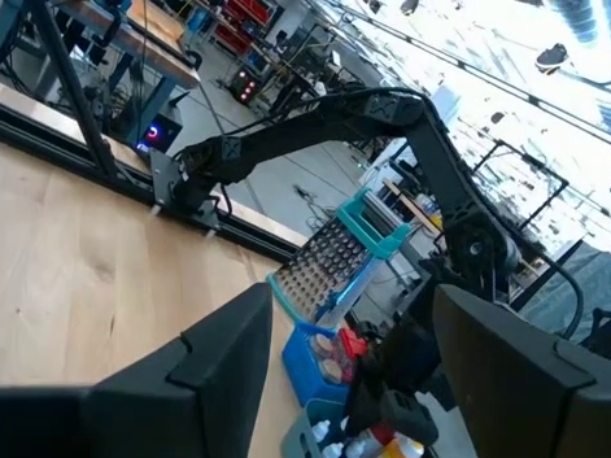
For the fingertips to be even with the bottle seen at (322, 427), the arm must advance 0.271 m.
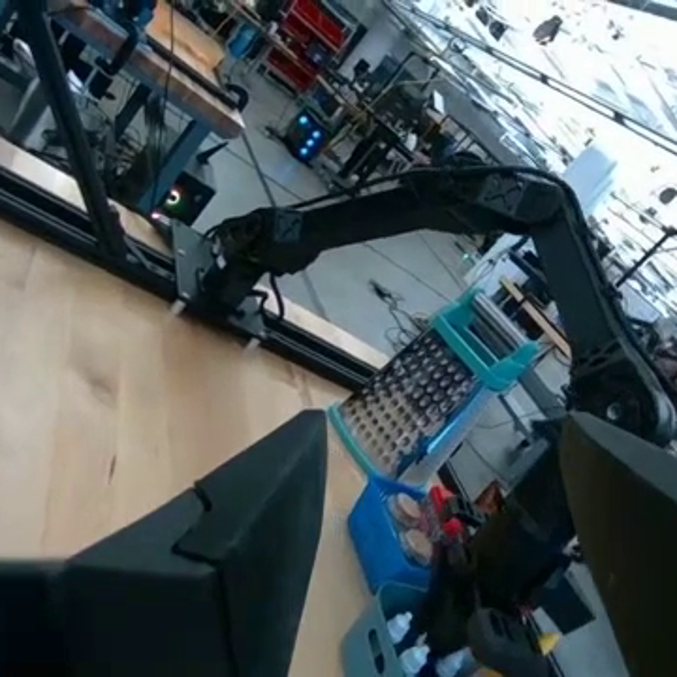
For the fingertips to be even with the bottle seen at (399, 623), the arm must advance 0.275 m.
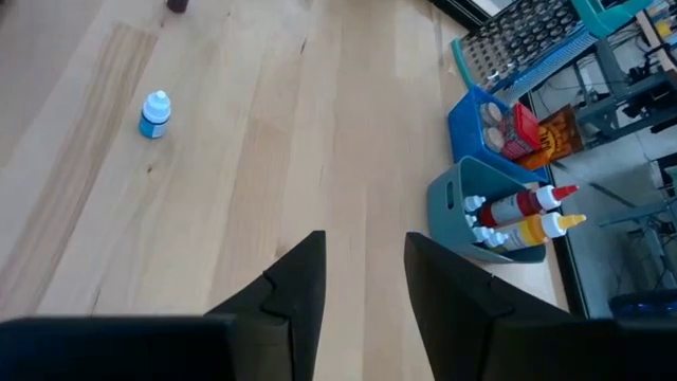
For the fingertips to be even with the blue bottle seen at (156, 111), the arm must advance 0.152 m.
